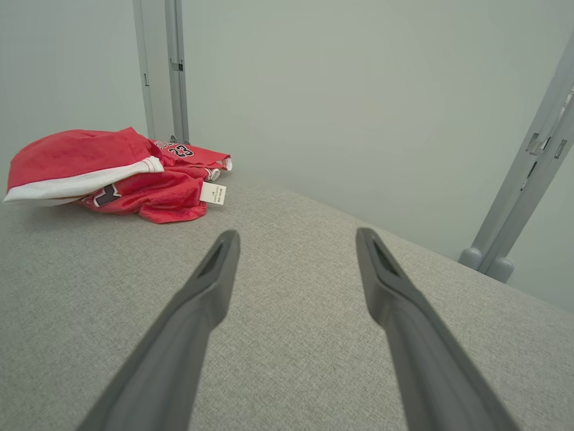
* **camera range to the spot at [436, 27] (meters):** 0.541
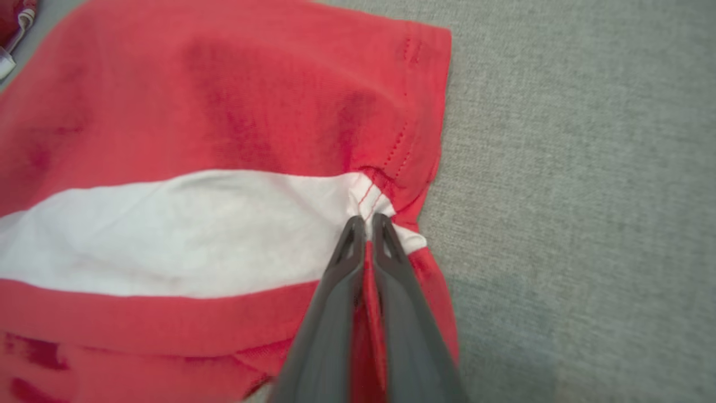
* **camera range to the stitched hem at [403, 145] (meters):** 0.101
